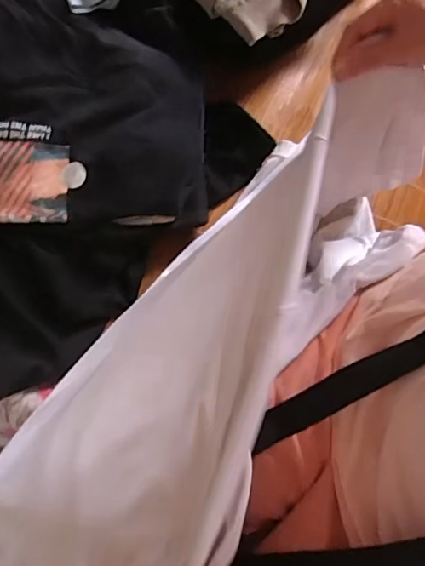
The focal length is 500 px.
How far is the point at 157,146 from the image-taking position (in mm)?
510

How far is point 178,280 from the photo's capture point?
16.95 inches

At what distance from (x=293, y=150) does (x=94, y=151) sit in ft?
0.746

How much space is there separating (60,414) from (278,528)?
20.2 centimetres

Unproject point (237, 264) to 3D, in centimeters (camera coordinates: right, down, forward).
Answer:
(2.0, -1.6, 41.5)

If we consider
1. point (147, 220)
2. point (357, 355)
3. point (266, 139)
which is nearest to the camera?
point (357, 355)

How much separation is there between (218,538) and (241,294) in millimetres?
178

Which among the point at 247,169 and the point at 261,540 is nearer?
the point at 261,540

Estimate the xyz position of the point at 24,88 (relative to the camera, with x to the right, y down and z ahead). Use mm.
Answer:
(-197, -203, 495)

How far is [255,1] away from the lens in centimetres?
50.8

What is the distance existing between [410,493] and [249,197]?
330 millimetres

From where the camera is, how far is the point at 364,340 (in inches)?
15.57

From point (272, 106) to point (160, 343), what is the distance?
0.359 metres

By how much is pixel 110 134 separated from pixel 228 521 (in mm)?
368

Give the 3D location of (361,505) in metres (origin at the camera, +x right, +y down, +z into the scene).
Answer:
(0.109, 0.163, 0.384)

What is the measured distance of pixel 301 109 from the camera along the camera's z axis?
0.616 m

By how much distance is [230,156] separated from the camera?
570 mm

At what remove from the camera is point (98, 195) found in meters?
0.503

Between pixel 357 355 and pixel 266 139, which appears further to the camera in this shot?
pixel 266 139

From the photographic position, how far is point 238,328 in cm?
40.6

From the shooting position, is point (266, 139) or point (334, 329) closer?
point (334, 329)

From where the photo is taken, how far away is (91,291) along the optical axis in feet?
1.628

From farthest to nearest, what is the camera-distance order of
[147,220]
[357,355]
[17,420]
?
[147,220] > [17,420] > [357,355]
